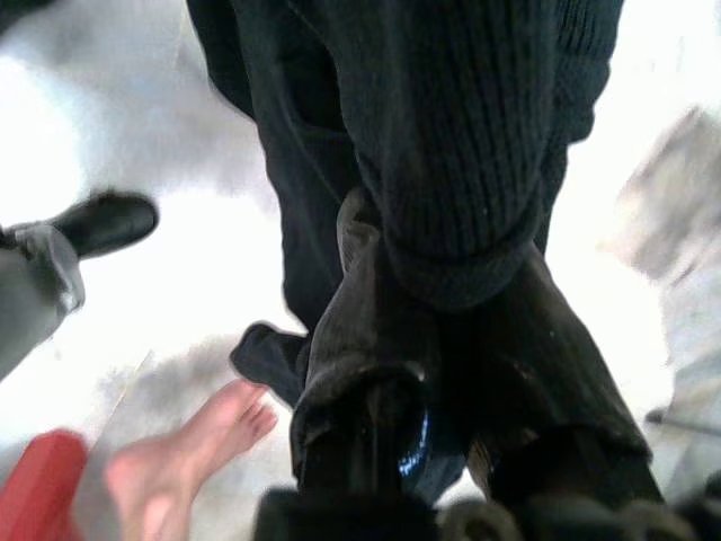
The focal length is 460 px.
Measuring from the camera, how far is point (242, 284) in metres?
0.639

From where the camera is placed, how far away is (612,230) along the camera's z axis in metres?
0.839

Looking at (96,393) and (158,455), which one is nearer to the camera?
(158,455)

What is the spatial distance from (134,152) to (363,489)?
0.583 metres

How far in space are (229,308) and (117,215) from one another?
7.38 inches

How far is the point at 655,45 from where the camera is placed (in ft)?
2.430

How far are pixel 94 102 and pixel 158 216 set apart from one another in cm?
14.8

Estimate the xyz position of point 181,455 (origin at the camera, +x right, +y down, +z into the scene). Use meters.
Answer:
(-0.199, 0.206, 0.498)

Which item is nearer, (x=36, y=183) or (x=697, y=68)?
(x=36, y=183)

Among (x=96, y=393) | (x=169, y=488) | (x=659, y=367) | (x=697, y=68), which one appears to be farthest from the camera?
(x=659, y=367)

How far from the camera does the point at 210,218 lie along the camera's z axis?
23.61 inches

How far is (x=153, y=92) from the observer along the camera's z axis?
54.2 cm

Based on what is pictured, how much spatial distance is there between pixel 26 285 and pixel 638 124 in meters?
0.881

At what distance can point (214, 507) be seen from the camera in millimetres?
746

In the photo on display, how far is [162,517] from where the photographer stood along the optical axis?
465 millimetres

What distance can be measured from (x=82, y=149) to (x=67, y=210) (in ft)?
0.249

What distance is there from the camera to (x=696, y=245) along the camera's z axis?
91.8 centimetres

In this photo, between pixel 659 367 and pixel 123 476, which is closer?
pixel 123 476

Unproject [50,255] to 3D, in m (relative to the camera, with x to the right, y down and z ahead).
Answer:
(-0.215, -0.009, 0.310)

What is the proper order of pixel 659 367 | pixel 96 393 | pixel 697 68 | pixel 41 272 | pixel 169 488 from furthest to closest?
pixel 659 367 > pixel 697 68 > pixel 96 393 > pixel 169 488 > pixel 41 272

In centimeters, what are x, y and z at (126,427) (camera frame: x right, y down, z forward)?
(-33.7, 22.7, 64.5)

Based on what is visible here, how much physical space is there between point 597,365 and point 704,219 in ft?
3.453

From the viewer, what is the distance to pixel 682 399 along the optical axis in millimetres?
1069
